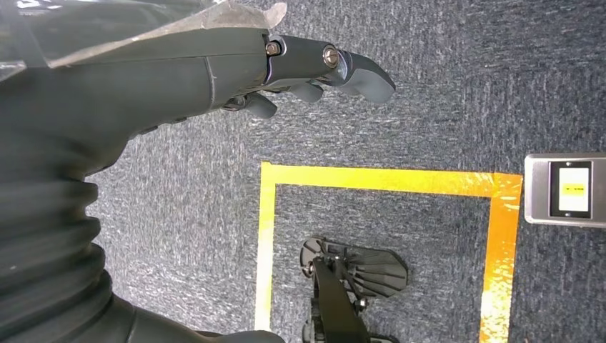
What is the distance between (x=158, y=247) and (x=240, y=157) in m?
0.403

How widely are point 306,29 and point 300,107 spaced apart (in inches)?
6.78

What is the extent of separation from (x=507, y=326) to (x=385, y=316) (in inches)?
8.42

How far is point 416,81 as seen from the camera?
58.8 cm

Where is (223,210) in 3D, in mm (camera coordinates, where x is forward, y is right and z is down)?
(799, -211, 93)

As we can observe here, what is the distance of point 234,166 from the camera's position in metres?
0.779

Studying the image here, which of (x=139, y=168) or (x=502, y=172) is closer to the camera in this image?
(x=502, y=172)

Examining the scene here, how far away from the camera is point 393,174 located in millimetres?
612

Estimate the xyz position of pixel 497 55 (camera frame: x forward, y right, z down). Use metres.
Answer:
(0.531, 0.335, -0.208)

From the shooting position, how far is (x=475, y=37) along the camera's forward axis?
544 mm

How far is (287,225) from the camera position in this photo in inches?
28.31

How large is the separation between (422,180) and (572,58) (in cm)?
30.0

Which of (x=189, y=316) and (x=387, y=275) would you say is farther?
(x=189, y=316)

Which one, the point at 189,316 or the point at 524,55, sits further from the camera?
the point at 189,316

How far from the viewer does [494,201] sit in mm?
537

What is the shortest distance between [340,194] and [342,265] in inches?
5.74

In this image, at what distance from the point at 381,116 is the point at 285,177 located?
25.4 cm

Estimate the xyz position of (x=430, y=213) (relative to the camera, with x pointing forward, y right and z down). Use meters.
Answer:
(0.584, 0.239, 0.074)

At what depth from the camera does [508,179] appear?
0.527 m

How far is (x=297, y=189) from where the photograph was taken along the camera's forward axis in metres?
0.705

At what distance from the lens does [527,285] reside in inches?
20.46
